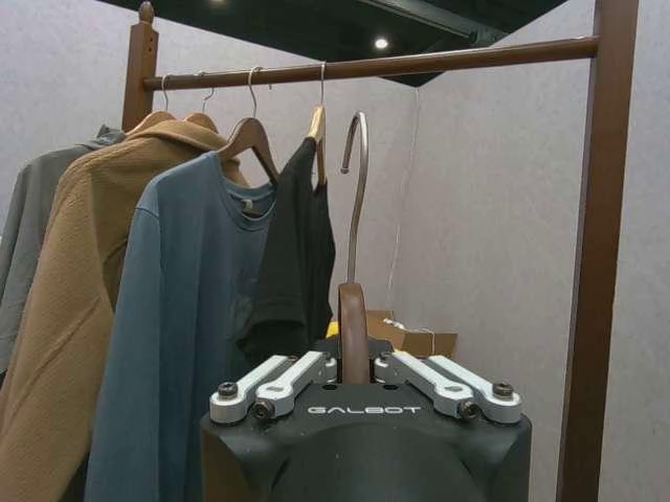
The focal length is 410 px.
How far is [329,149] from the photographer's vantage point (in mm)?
2312

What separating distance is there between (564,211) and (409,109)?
1.379 m

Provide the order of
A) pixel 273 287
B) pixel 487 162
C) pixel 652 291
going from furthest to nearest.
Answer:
pixel 487 162
pixel 652 291
pixel 273 287

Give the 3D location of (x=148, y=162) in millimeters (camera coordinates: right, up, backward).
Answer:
(-257, 128, -574)

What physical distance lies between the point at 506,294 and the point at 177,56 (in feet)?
6.144

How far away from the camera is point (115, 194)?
1.752 ft

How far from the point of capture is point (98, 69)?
1.894m

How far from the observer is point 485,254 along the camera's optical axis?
167.6 centimetres

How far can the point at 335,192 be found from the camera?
2325 mm

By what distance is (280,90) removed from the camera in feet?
6.918

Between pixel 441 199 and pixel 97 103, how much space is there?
1701 mm

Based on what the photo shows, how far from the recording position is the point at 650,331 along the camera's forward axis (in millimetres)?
1124

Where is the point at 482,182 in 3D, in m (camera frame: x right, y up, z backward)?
(0.652, 0.306, -1.763)

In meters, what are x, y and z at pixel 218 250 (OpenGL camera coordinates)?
(-0.159, 0.004, -0.579)

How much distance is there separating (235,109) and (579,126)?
4.866 ft

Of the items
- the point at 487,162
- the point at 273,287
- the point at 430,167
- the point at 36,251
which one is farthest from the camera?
the point at 430,167

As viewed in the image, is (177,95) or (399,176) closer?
(177,95)

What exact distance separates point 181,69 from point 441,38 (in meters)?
3.377

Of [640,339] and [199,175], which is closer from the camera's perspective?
[199,175]

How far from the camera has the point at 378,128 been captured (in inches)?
94.20

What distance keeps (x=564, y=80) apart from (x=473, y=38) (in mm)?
3154

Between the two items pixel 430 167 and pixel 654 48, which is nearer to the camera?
pixel 654 48

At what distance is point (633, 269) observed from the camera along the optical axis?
1.167 metres
